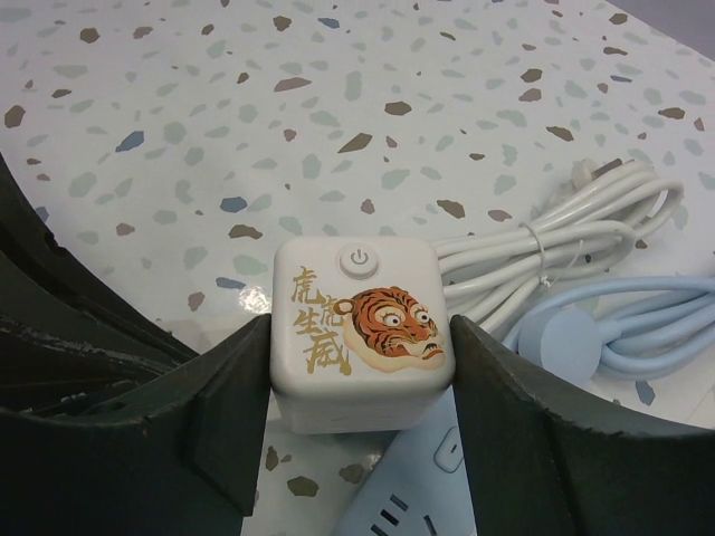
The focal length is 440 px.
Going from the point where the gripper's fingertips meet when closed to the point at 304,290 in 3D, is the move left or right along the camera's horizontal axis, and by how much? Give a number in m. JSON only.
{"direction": "left", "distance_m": 0.018}

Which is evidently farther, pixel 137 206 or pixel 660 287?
pixel 137 206

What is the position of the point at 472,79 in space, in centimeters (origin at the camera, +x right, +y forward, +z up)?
(8.0, 33.1, 14.8)

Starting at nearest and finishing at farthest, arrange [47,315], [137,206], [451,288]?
[47,315]
[451,288]
[137,206]

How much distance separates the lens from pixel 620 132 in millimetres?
311

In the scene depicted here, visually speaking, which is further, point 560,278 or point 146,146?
point 146,146

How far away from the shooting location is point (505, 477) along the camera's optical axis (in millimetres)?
91

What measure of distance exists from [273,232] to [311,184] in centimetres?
4.2

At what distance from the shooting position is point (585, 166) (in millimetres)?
258

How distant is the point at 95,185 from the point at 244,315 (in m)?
0.13

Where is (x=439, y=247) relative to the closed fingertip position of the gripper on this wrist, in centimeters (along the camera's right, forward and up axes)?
(3.7, 6.2, 3.1)

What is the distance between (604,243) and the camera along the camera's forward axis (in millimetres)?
227

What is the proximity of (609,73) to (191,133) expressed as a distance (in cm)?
31.9

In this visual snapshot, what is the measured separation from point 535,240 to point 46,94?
34.1cm

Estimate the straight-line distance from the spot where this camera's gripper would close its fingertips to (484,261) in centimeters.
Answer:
9.0

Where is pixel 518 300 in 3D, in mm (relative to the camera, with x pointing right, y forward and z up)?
(75, 217, -13)

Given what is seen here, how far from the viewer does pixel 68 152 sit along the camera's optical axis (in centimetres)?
28.3

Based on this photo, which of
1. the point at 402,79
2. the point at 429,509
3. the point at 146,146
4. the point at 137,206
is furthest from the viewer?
the point at 402,79

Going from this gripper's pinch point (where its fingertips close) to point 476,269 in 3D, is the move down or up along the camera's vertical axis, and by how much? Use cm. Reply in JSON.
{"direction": "up", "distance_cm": 2.1}

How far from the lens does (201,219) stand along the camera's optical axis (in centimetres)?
26.3

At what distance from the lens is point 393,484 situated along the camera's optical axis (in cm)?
17.9

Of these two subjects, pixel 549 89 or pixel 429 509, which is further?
pixel 549 89

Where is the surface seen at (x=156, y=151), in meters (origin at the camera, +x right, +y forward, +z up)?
(-0.137, 0.286, 0.081)

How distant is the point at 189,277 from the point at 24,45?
0.828 ft

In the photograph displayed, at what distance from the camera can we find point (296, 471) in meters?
0.20

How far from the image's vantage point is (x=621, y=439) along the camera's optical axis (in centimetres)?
4.9

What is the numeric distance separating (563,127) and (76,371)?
320 mm
